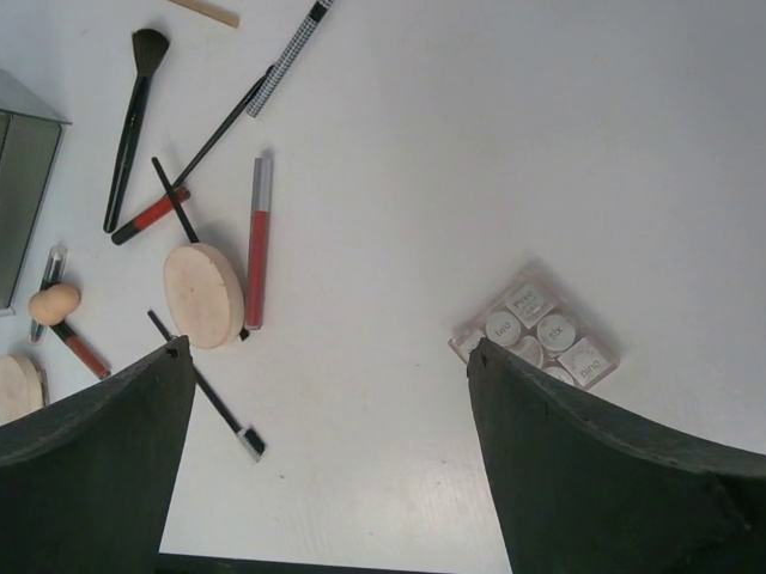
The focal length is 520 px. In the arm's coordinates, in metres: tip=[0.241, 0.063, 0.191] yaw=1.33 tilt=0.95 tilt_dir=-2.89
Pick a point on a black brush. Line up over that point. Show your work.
Black brush: pixel (151, 44)
Going straight down, the gripper lands at: (504, 291)
Gap right in the image ~ -0.304 m
Gap up in the image ~ 0.198 m
Image right, in the arm's axes = (cos(yaw), sin(yaw)) = (cos(1.33), sin(1.33)) = (0.238, 0.971)
Image up, in the arm's axes = (-sin(yaw), cos(yaw)) = (-0.971, 0.238)
Move = gap right * image right + gap up * image up = -0.304 * (0.238, 0.971) + 0.198 * (-0.971, 0.238) = (-0.265, -0.248) m
New position = tip + move = (0.241, 0.063) + (-0.265, -0.248) = (-0.024, -0.185) m
Length of the move = sqrt((-0.265)**2 + (-0.248)**2) = 0.363 m
Lined up before the move (within 0.02 m)? 0.363 >= 0.02, so no
